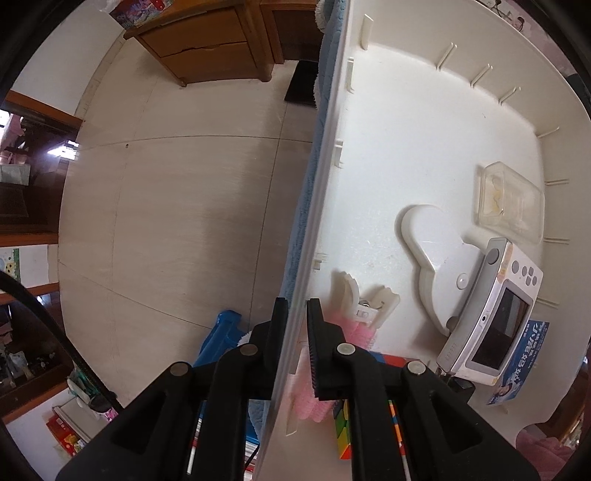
the spot at pixel <387, 399> range from camera = 51 millimeters
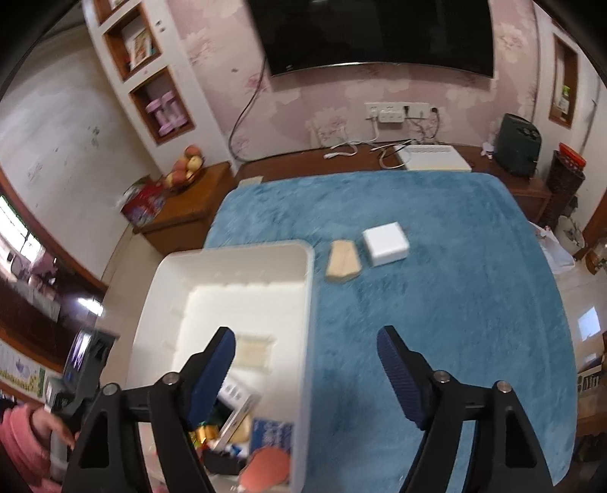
the spot at pixel <415, 303> range from camera = 294 millimeters
